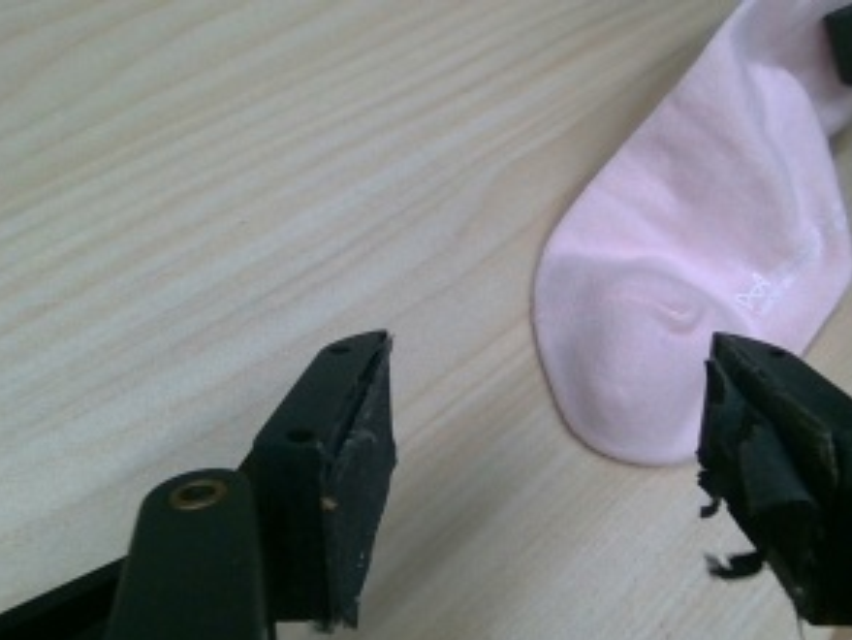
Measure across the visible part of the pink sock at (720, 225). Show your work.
True size ≈ 8.1 cm
Opposite edges: (622, 143), (828, 315)
Size in the image = √((828 - 622)² + (315 - 143)²) = 268 px
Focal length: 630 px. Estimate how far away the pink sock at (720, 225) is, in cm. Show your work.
Depth = focal length × true size / size in the image = 630 × 8.1 / 268 = 19.0 cm
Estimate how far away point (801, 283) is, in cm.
18.6
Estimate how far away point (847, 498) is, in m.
0.069
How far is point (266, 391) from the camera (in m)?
0.146
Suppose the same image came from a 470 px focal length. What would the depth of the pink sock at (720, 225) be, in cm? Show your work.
Depth = focal length × true size / size in the image = 470 × 8.1 / 268 = 14.2 cm
